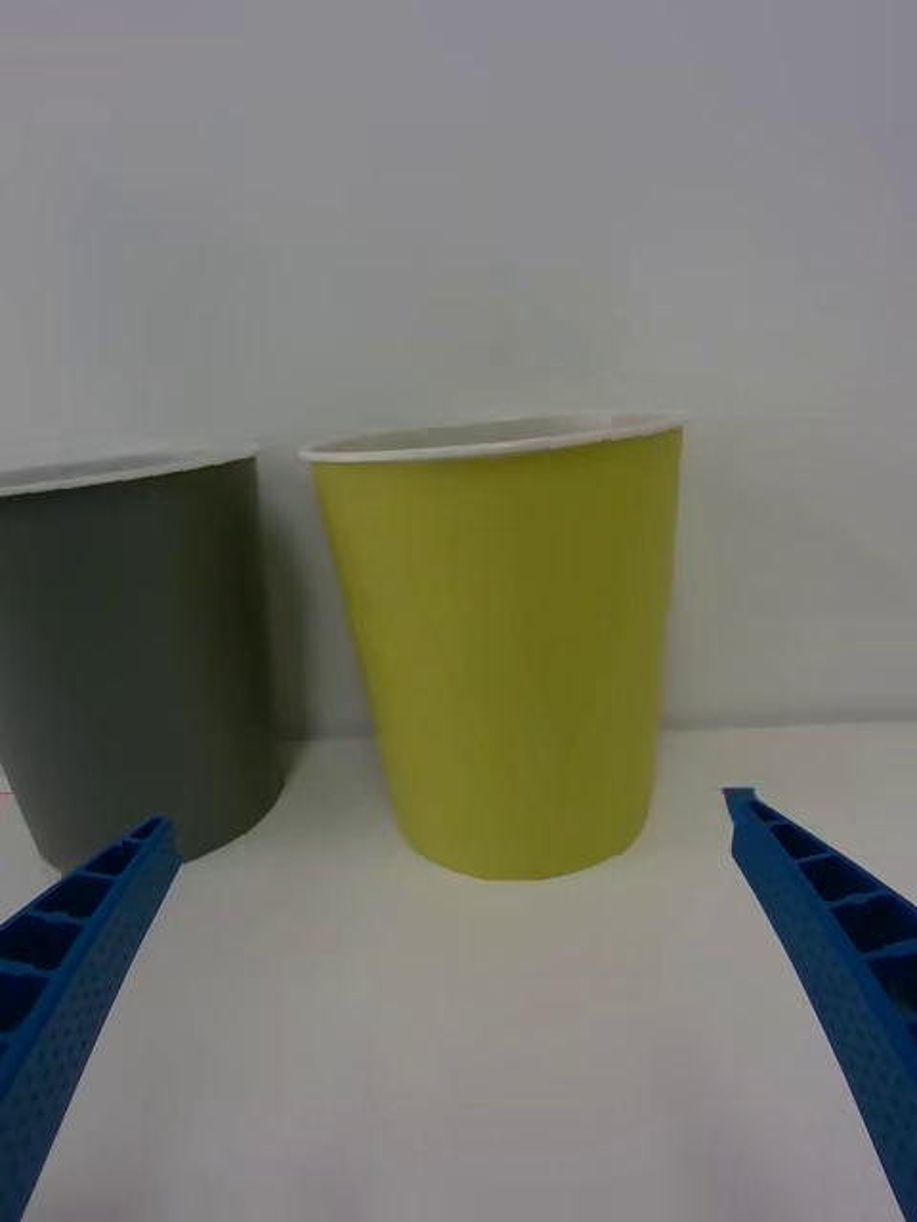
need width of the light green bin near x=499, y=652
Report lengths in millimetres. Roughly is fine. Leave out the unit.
160

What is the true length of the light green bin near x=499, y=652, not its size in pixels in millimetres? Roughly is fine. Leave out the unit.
280

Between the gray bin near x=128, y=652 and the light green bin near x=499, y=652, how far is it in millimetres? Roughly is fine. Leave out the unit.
195

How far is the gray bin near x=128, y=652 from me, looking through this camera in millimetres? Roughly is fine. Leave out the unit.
390

